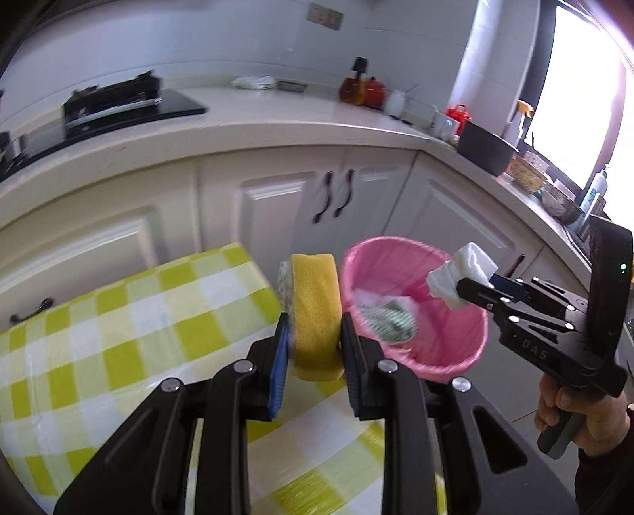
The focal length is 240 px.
Let me check the distance from the green-striped wrapper at (390, 321) to the surface at (287, 257). 32.3 cm
How far back from the lens is the yellow sponge at (317, 305)? 11.7 cm
From the camera's point of view, is the towel at (460, 273) or the yellow-green checked cloth at (119, 337) farther away? the yellow-green checked cloth
whether the surface at (328, 335) is farther from the viewer than the green-striped wrapper at (390, 321)
Reply YES or NO. NO
What's the camera's distance to the surface at (287, 257)? 57.8 cm
